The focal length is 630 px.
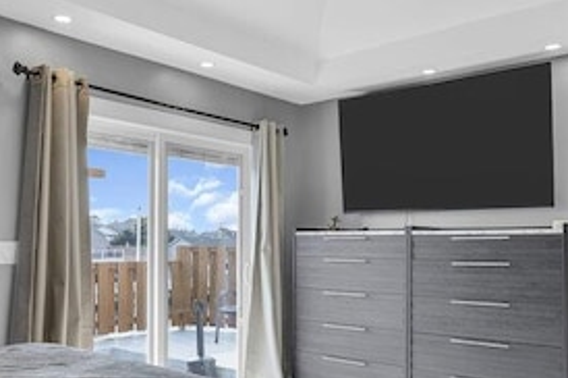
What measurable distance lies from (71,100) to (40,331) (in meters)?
1.22

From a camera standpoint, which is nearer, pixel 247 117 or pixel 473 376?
pixel 473 376

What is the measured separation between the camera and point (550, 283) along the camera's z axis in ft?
11.5

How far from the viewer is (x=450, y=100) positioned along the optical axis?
4.38 m

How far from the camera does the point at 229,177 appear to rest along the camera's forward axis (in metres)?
4.70

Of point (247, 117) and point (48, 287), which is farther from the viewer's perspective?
point (247, 117)

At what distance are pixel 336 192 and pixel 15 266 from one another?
8.69 feet

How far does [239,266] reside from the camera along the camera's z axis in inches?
185

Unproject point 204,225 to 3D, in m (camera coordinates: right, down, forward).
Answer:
(-0.58, 0.27, 4.45)

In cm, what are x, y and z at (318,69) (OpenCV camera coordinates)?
(24, -85, 469)

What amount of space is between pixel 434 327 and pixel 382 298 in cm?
40

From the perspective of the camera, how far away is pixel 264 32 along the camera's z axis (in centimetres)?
412

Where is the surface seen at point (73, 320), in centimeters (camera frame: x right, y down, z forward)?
(-111, 70, 319)

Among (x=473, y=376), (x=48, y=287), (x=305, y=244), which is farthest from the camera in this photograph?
(x=305, y=244)

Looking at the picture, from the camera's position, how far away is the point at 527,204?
13.3 feet

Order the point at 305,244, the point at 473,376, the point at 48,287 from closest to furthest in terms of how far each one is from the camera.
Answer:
the point at 48,287, the point at 473,376, the point at 305,244

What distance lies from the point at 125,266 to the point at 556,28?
9.40 ft

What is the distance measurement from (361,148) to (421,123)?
1.62 feet

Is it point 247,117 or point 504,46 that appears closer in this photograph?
point 504,46

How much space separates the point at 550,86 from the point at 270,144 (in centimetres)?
189

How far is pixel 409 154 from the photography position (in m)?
4.53

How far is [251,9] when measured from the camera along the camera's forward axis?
383 cm

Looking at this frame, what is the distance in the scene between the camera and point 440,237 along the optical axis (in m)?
3.90
